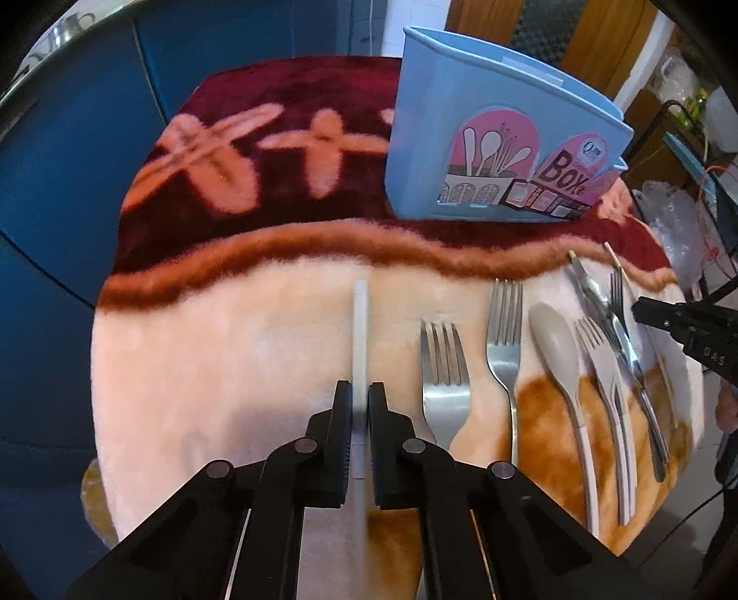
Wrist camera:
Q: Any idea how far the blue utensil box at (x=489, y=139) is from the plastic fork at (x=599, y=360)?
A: 15 cm
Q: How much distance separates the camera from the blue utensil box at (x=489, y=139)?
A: 11 cm
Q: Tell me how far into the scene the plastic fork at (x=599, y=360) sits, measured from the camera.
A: 13 cm
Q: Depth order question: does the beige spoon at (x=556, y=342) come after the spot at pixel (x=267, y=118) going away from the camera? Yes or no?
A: no
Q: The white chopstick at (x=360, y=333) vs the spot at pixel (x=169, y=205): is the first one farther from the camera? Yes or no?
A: no
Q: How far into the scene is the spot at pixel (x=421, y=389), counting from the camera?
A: 13 cm
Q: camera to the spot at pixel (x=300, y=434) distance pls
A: 12 cm
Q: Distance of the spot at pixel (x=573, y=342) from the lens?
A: 14 cm
